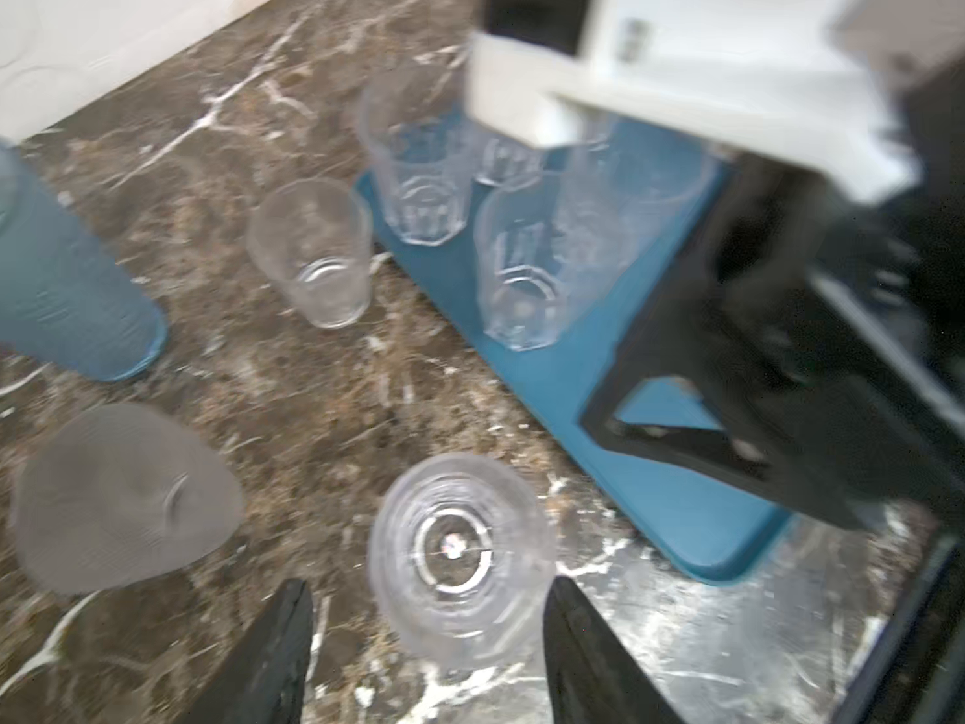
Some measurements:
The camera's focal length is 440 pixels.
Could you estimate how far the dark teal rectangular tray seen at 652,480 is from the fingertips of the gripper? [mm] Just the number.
245
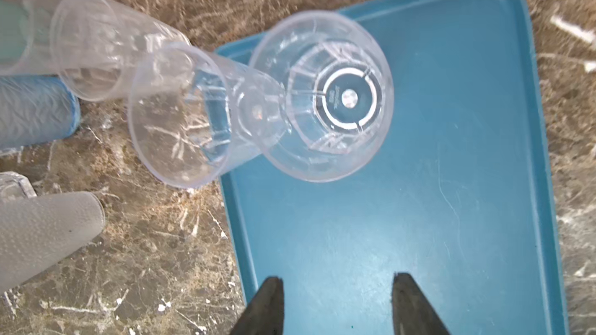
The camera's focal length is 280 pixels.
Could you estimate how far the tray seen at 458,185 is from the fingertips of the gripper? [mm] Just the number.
160
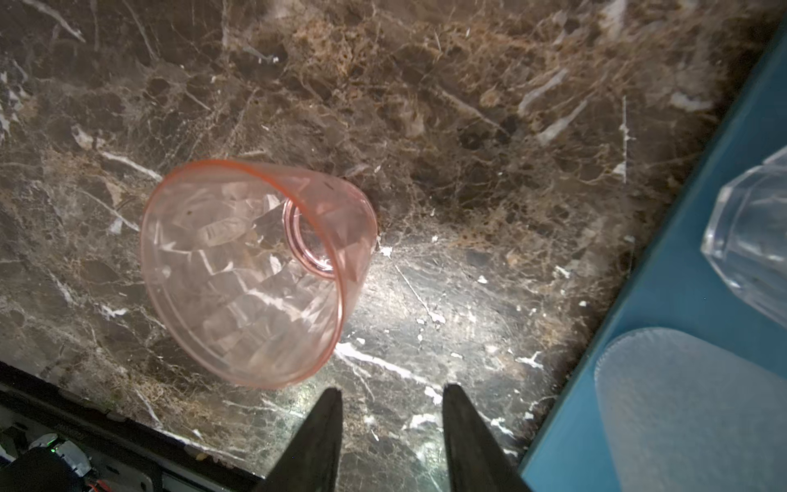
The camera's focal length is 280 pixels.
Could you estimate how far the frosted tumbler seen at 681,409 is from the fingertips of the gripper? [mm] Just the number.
99
